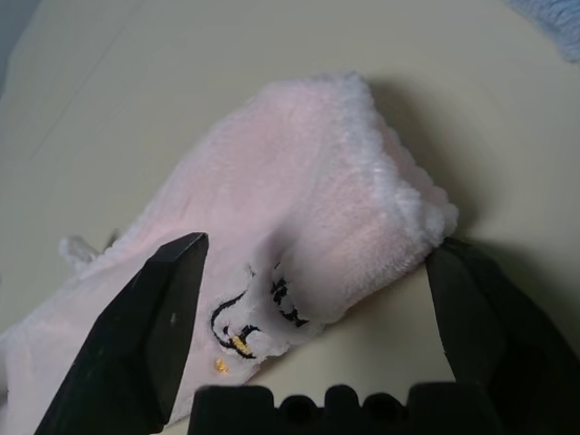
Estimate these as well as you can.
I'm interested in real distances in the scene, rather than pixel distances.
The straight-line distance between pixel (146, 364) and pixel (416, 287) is 8.8 cm.
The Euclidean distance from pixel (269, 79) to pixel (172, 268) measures 14.4 cm.
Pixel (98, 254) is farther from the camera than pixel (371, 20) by 7.4 cm.
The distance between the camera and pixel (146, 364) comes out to 7.8 cm.
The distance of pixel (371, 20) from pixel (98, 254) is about 20.3 cm.
